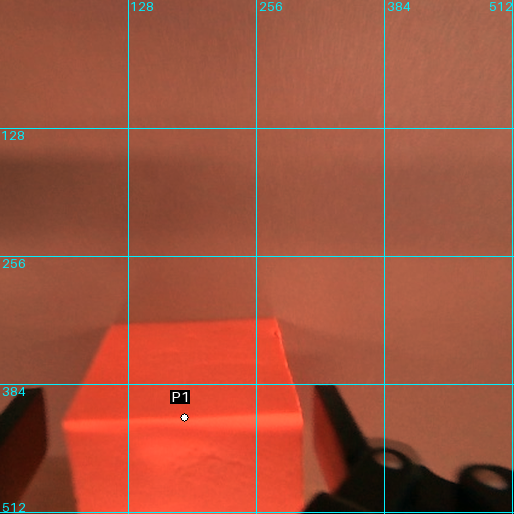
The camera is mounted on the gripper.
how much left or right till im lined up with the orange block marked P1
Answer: 0.4 centimeters right
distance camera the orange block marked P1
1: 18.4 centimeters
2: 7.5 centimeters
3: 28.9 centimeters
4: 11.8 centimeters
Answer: 4
